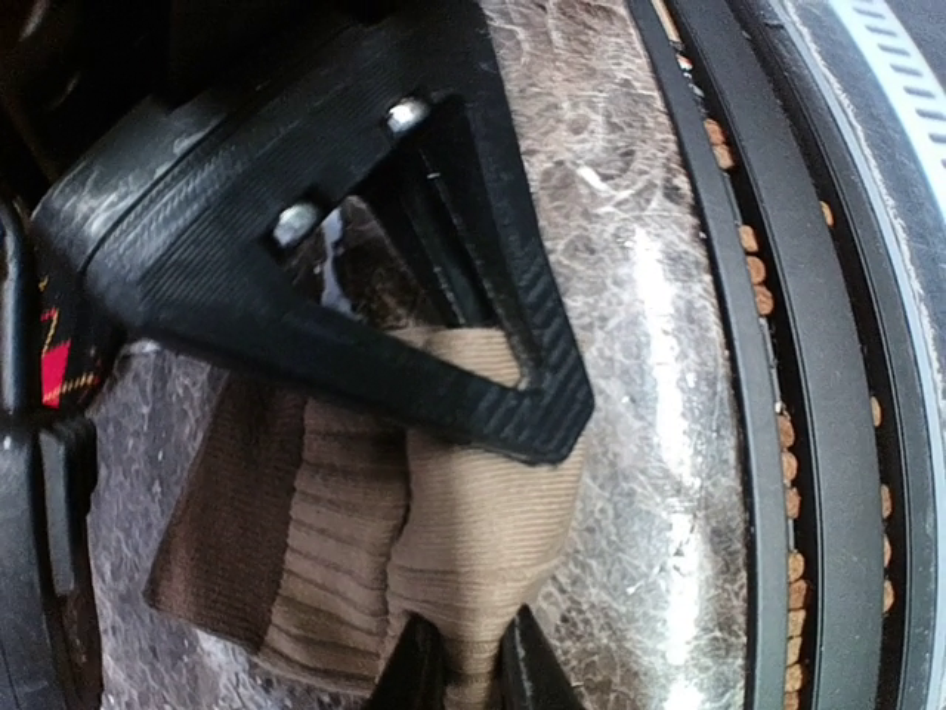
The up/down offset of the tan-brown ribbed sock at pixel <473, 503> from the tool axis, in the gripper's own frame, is 1.1 inches up.
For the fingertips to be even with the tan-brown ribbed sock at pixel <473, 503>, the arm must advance 0.2 inches.
